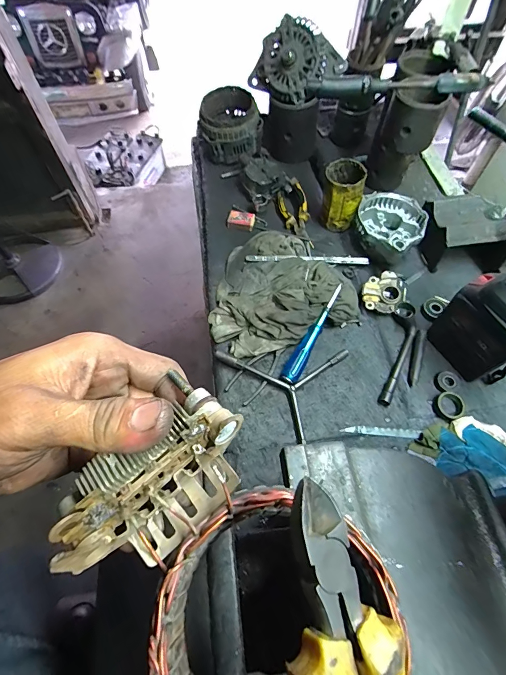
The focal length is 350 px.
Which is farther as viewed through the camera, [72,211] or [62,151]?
[72,211]

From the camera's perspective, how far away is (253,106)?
0.755 m

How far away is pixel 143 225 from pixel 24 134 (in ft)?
2.110

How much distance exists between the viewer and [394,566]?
0.723 ft

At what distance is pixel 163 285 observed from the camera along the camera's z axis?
1.784 meters

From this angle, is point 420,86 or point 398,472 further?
point 420,86

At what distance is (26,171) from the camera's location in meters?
1.601

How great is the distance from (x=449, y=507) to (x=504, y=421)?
36.8 cm

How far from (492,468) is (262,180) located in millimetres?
658

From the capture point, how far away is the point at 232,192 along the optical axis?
2.657ft

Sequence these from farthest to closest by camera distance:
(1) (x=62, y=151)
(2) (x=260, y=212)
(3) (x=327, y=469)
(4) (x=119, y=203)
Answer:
(4) (x=119, y=203) > (1) (x=62, y=151) > (2) (x=260, y=212) > (3) (x=327, y=469)

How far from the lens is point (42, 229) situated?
6.261ft

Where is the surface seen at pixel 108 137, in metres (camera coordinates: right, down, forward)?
(-0.978, -1.356, 2.368)

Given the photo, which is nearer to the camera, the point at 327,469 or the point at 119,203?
the point at 327,469

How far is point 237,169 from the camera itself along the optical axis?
83.8cm

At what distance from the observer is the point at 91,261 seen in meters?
1.875

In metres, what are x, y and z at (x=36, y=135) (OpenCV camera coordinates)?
(-0.913, -0.853, 1.476)

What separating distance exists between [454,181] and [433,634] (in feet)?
2.729

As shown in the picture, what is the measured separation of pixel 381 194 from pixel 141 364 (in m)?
0.643

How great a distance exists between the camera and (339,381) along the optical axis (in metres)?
0.566

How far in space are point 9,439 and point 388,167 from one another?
82.6cm

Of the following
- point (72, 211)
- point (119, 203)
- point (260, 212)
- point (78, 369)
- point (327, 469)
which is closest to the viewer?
point (78, 369)

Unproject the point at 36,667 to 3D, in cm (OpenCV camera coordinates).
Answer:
(-17.1, 26.1, 27.6)
